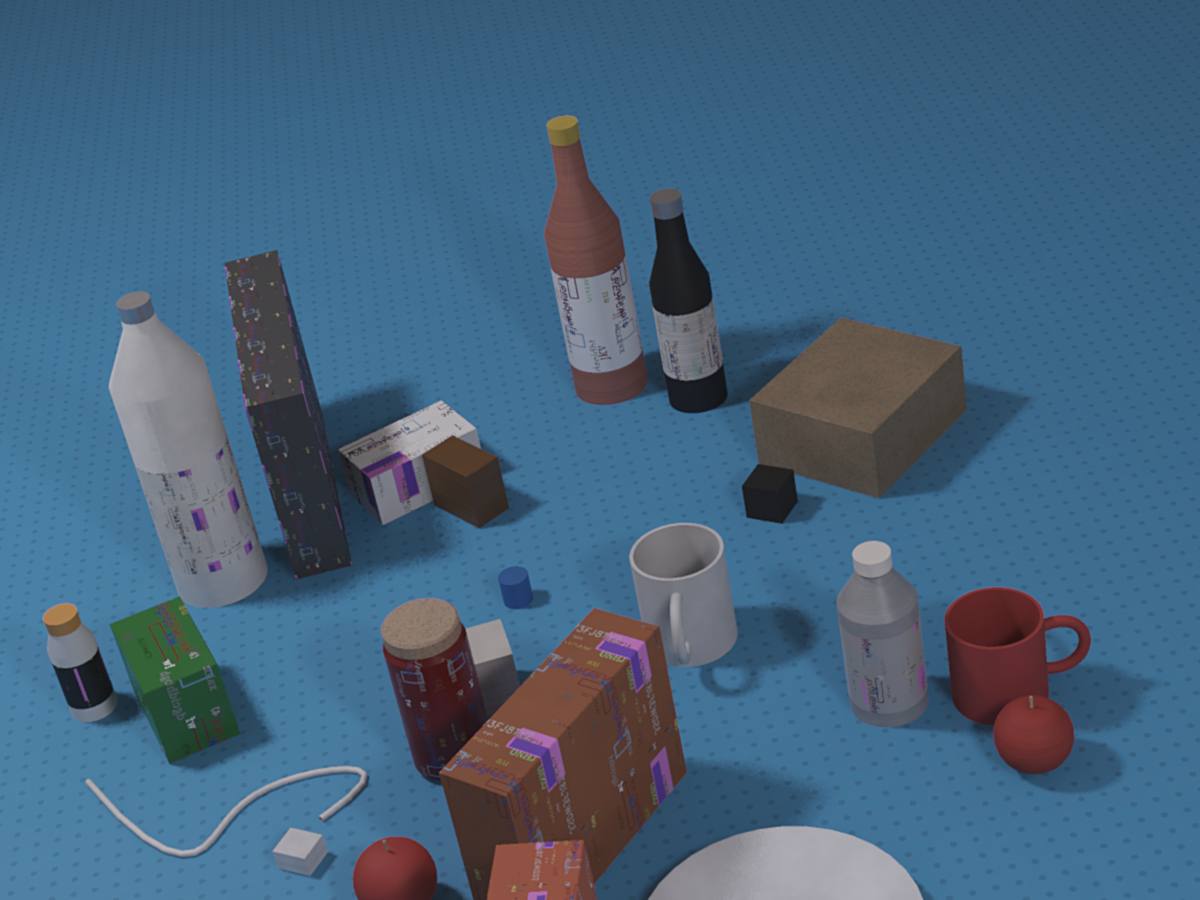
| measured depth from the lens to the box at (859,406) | 2.09 m |
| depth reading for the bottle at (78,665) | 1.97 m |
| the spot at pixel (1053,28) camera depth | 2.86 m |
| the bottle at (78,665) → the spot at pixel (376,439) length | 0.39 m |
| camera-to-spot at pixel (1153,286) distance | 2.32 m |
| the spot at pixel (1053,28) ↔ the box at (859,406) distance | 0.98 m |
